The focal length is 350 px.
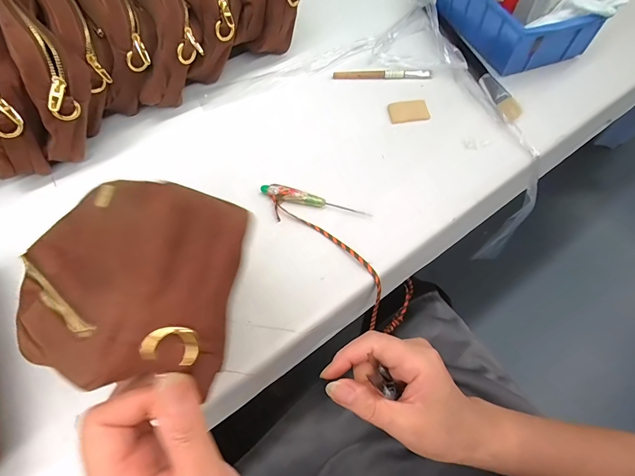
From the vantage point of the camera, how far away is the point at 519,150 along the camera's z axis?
0.385m

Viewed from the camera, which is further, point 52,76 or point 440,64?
point 440,64

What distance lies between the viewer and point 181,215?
0.564 feet

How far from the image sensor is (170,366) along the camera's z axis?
16.8 centimetres

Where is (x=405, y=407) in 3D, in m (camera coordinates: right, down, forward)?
(0.060, 0.116, 0.236)

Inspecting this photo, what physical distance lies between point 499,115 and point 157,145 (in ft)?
1.351

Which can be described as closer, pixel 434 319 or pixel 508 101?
pixel 508 101

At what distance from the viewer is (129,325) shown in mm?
166

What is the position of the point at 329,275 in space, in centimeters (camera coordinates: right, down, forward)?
(1.2, 3.5, 32.1)

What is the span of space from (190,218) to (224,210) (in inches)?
0.82

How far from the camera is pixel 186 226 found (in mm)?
173

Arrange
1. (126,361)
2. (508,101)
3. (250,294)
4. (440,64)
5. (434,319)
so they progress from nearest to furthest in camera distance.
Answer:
(126,361), (250,294), (508,101), (440,64), (434,319)

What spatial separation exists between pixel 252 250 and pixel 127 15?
0.925 feet

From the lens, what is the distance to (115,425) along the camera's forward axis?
16.4 cm

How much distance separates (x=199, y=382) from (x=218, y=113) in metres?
0.361

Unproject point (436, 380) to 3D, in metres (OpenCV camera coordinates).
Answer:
(0.080, 0.096, 0.234)

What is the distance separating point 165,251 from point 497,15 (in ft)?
1.640

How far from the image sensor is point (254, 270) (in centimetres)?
33.1

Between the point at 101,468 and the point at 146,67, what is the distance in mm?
385

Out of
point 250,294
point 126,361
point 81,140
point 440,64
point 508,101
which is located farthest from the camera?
point 440,64

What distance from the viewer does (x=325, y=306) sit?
1.024 ft

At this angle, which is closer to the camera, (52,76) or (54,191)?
(52,76)

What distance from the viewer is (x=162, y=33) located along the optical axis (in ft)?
1.216
